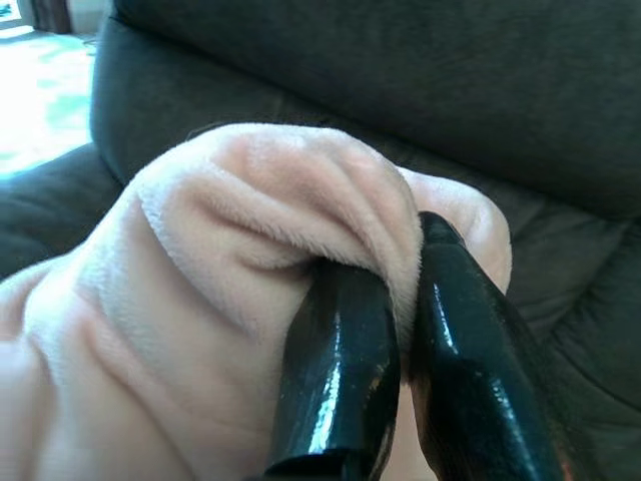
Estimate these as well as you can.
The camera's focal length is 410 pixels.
1. Tell me how far into the scene pixel (129, 322) sits, measured from the camera.
Looks like 80 mm.
2. Depth ordering question: pixel (350, 183) in front of pixel (411, 152) relative to the camera?
yes
3. Need depth of pixel (55, 359) from the camera.
It's about 85 mm away.
